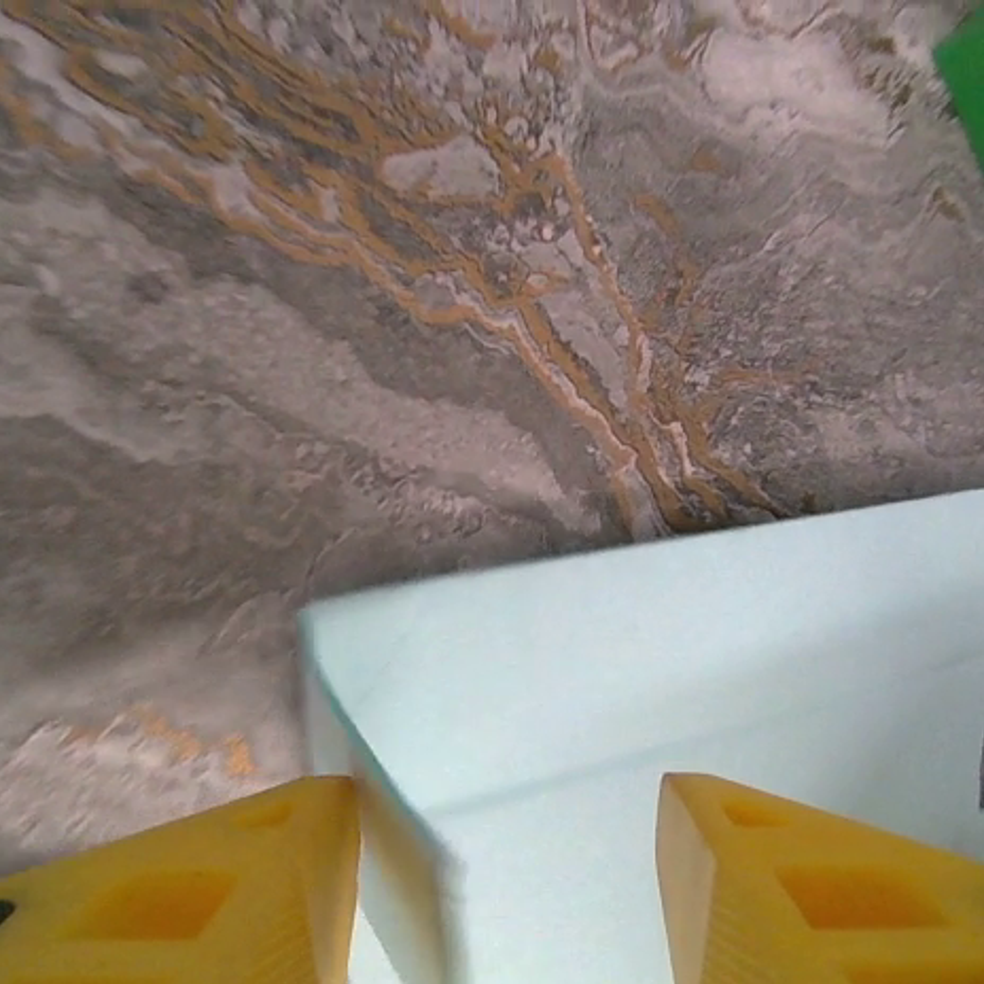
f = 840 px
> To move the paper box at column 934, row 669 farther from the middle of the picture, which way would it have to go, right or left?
Right.
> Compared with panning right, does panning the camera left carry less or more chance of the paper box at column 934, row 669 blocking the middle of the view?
Less.
